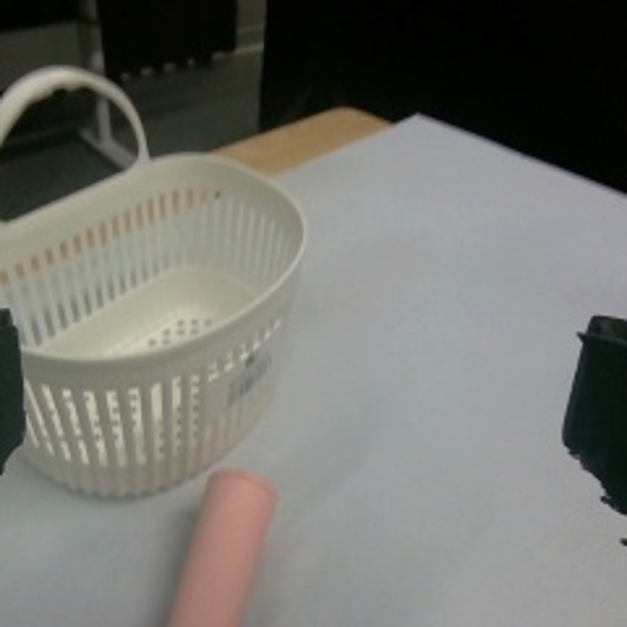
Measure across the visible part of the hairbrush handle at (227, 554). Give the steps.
Actual size ~ 2.6 cm
Edges: (192, 544), (257, 563)
Apparent size = sqrt((257 - 192)**2 + (563 - 544)**2) = 68 px
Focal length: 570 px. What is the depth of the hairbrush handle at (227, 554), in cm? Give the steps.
Depth = focal length * actual size / apparent size = 570 * 2.6 / 68 = 21.8 cm
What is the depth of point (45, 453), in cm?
24.6
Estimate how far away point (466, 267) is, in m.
0.41
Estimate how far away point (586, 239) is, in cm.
44.8
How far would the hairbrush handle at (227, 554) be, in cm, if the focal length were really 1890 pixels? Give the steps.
Depth = focal length * actual size / apparent size = 1890 * 2.6 / 68 = 72.3 cm
